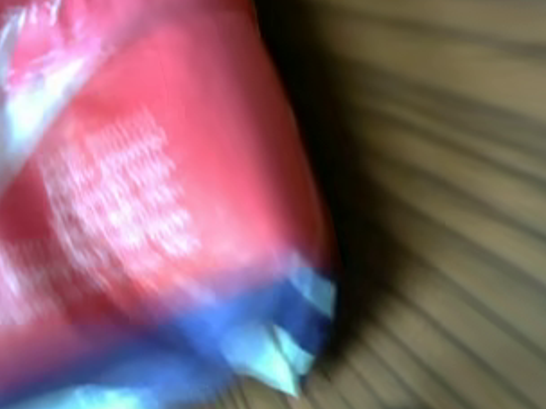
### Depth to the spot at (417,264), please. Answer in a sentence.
It's roughly 0.10 m from the lens.

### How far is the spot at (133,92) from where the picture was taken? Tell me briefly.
Maybe 0.10 m.

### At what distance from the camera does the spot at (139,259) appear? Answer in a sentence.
The spot at (139,259) sits about 0.09 m away.

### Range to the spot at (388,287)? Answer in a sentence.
It's about 0.11 m away.

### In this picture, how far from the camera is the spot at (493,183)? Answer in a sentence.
The depth is 0.09 m.

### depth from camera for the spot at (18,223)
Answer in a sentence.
Its depth is about 0.09 m.

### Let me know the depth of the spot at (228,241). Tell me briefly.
Roughly 0.09 m.

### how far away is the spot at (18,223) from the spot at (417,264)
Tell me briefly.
Best guess: 0.06 m.

